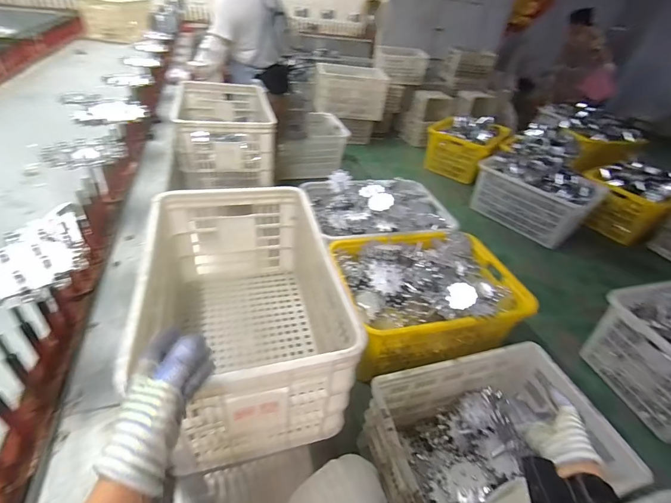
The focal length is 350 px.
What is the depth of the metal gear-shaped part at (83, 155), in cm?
76.6
